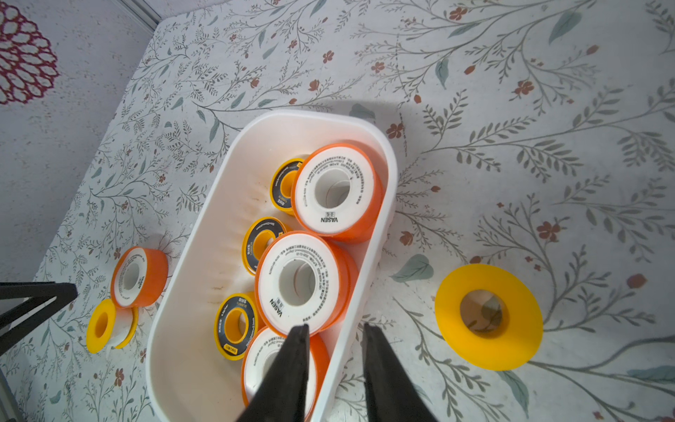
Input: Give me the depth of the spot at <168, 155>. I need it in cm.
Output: Its depth is about 38.7 centimetres.
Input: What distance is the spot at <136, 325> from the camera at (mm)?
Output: Looks like 307 millimetres.
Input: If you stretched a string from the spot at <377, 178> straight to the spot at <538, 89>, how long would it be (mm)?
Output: It comes to 154 millimetres.
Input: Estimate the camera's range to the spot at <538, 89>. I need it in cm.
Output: 19.5 centimetres from the camera.
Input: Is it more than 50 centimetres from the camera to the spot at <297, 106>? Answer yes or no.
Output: No
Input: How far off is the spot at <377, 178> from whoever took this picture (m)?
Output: Roughly 0.179 metres.
